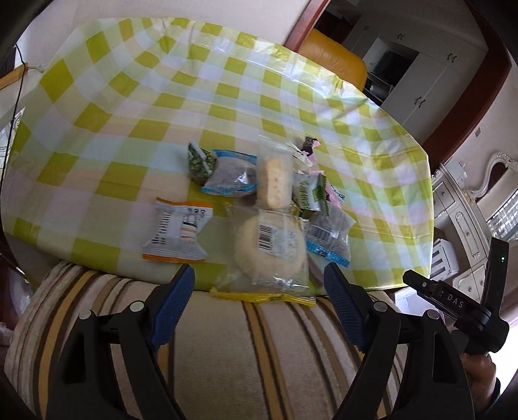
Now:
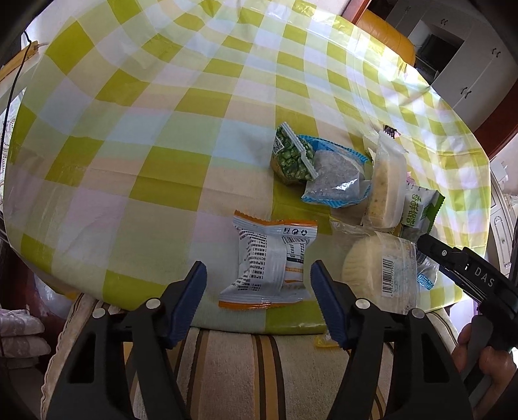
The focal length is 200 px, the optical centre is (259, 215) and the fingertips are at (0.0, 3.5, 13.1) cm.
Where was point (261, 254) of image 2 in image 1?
[166, 219]
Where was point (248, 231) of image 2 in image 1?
[164, 209]
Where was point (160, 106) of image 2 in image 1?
[118, 133]
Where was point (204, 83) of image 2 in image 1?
[152, 115]
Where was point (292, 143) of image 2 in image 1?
[198, 153]
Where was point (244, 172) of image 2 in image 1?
[171, 177]
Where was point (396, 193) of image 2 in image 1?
[278, 179]
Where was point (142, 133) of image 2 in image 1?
[105, 152]
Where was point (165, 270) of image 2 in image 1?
[111, 237]
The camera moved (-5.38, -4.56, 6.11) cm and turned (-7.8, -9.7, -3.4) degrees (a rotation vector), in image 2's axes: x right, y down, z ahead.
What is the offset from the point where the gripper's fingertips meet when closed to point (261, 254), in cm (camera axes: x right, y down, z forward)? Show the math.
Match in image 1: (166, 219)
Lens distortion: small
Corrected for the turn = (166, 219) rotated by (7.8, 9.7, 3.4) degrees = (205, 188)
Shift in y = 188 - 254 = -66 px
Pixels from centre = 188 - 215 = -27 px
Depth = (focal length * move down - pixels from centre * move ahead) / shift = (200 * (-4.56) - (-27) * 6.11) / (-66) = (-912 - (-164.97)) / (-66) = -747.03 / (-66) = 11.3 cm
Right of the camera = (x - centre x) * depth / focal length = (261 - 259) * 11.3 / 200 = 0.1 cm
Down from the camera = (y - centre y) * depth / focal length = (254 - 215) * 11.3 / 200 = 2.2 cm
From the fingertips = (right, down, depth) - fingertips = (0.1, 2.2, 11.3) - (0.0, 3.5, 13.1) = (0.1, -1.3, -1.8) cm
Would closing now pinch that exact spot? maybe
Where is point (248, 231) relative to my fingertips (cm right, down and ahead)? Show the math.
Match in image 1: (164, 209)
Lens distortion: small
Corrected for the turn = (164, 209) rotated by (7.8, 9.7, 3.4) degrees = (203, 178)
Shift in y = 178 - 231 = -53 px
Pixels from centre = 178 - 215 = -37 px
Depth = (focal length * move down - pixels from centre * move ahead) / shift = (200 * (-4.56) - (-37) * 6.11) / (-53) = (-912 - (-226.07)) / (-53) = -685.93 / (-53) = 12.9 cm
Right of the camera = (x - centre x) * depth / focal length = (248 - 259) * 12.9 / 200 = -0.7 cm
Down from the camera = (y - centre y) * depth / focal length = (231 - 215) * 12.9 / 200 = 1.0 cm
From the fingertips = (right, down, depth) - fingertips = (-0.7, 1.0, 12.9) - (0.0, 3.5, 13.1) = (-0.7, -2.5, -0.2) cm
Would closing now pinch that exact spot? no
